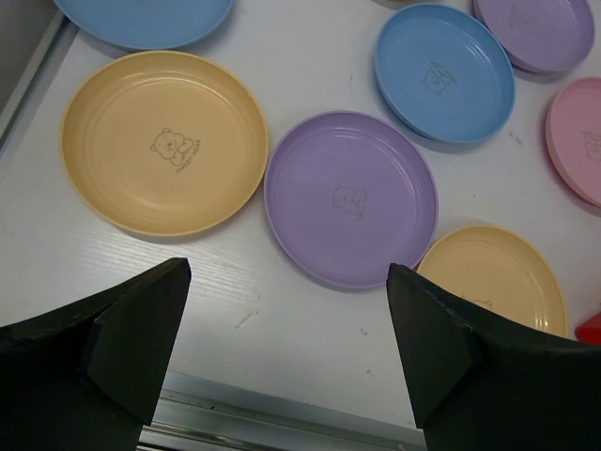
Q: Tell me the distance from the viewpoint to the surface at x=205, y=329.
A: It's about 362 mm away.
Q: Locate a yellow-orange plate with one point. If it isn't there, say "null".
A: x=164, y=141
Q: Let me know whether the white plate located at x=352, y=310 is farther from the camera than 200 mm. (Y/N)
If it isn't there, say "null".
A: null
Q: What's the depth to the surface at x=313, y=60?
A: Looks like 451 mm.
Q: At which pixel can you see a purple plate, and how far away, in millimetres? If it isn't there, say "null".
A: x=349, y=198, 422 mm
